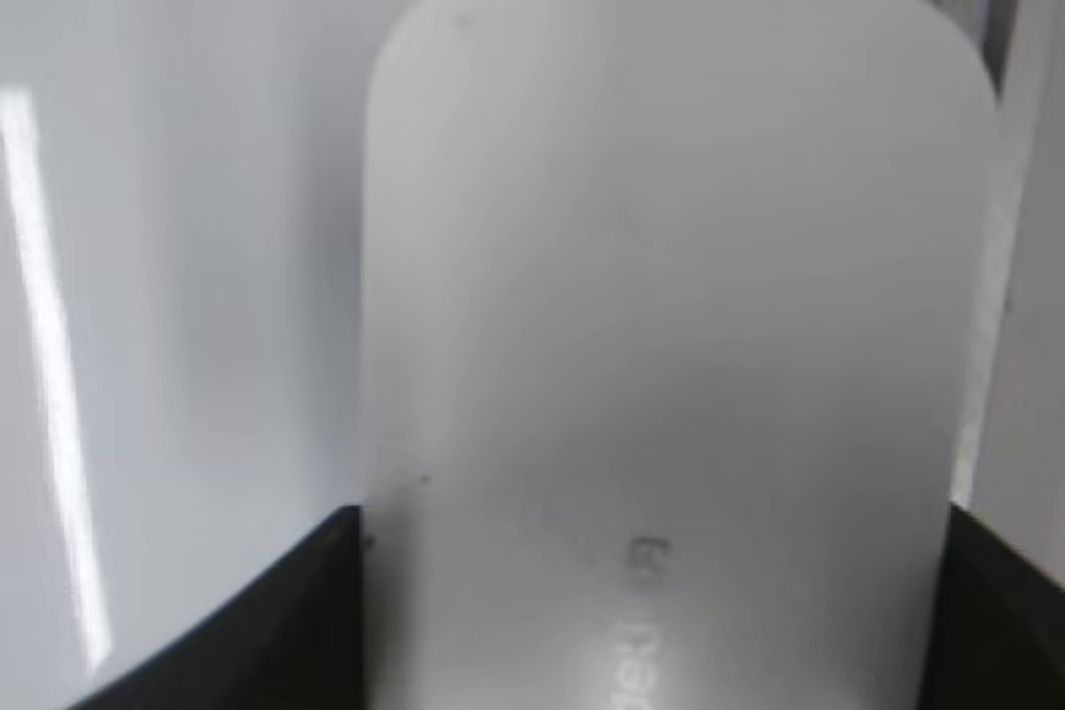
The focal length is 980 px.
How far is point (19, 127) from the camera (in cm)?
13.7
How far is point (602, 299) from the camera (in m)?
0.098
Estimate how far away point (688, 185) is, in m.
0.096
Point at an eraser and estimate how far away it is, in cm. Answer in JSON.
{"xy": [672, 215], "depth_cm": 9.7}
